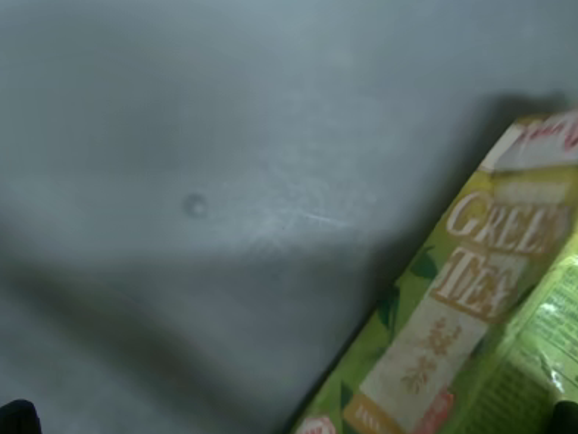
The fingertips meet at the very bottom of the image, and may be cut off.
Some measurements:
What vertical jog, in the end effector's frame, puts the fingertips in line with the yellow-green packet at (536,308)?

Shift 0.8 in up.

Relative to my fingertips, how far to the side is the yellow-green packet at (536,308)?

About 2.1 in to the right.

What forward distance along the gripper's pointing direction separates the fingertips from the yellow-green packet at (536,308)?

Something like 0.5 in.

